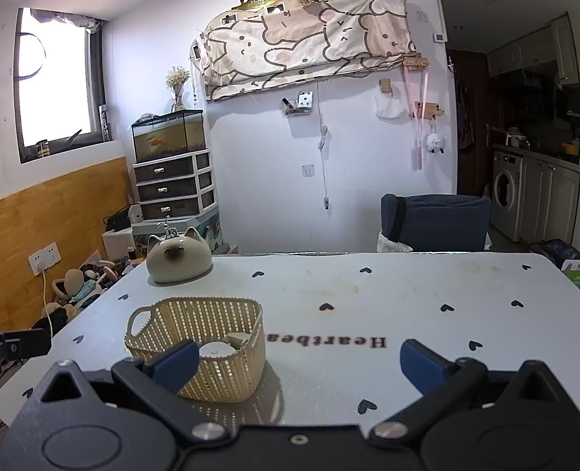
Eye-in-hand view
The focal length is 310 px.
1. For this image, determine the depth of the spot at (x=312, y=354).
0.46 meters
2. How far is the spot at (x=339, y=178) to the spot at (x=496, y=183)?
2.32 meters
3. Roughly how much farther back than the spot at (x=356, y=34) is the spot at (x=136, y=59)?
0.25 meters
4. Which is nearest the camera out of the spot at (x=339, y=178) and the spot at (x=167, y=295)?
the spot at (x=167, y=295)
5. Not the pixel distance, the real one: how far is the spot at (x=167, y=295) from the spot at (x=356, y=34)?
1.24 meters
